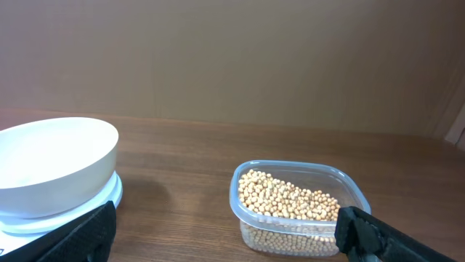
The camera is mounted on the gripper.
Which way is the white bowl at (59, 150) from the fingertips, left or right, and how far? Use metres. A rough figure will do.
left 0.27 metres
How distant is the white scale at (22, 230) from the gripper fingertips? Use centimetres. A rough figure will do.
29 centimetres
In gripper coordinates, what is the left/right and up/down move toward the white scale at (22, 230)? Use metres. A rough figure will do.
left 0.23 metres and down 0.14 metres
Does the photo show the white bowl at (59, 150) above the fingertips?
yes
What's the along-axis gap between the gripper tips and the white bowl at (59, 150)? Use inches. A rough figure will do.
10 inches
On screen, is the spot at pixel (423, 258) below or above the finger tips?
below
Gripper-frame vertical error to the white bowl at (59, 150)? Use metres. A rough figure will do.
down 0.11 metres
